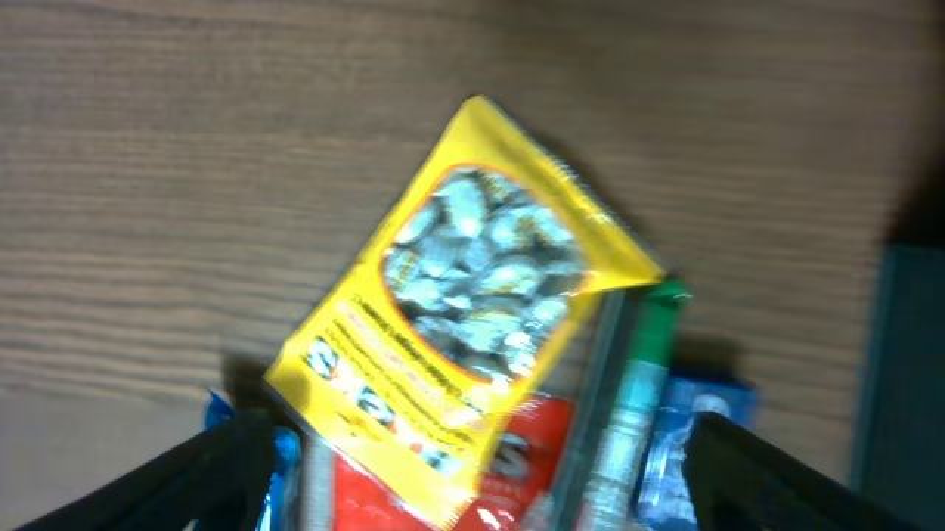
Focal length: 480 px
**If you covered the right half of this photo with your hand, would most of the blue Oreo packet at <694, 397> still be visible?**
no

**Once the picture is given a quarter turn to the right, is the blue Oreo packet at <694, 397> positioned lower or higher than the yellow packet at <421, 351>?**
lower

